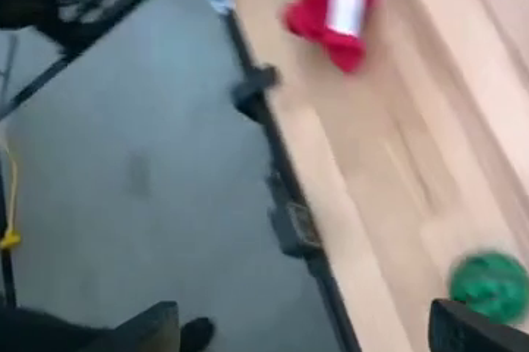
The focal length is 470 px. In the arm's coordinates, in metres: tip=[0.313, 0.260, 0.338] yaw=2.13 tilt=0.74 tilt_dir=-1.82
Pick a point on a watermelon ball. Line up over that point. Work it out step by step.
Watermelon ball: at (491, 282)
Going straight down, the gripper lands at: (487, 313)
Error right in the picture ≈ 0.011 m
Error up in the picture ≈ 0.024 m
Picture right, in the arm's axes = (cos(yaw), sin(yaw)) = (cos(2.13), sin(2.13)) = (-0.531, 0.848)
Picture up, in the arm's axes = (-sin(yaw), cos(yaw)) = (-0.848, -0.531)
Move = error right × picture right + error up × picture up = 0.011 × (-0.531, 0.848) + 0.024 × (-0.848, -0.531) = (-0.026, -0.003) m
New position = tip + move = (0.313, 0.260) + (-0.026, -0.003) = (0.287, 0.257) m
Distance to move = √((-0.026)² + (-0.003)²) = 0.026 m
Already lined up (within 0.02 m)? 0.026 ≥ 0.02, so no
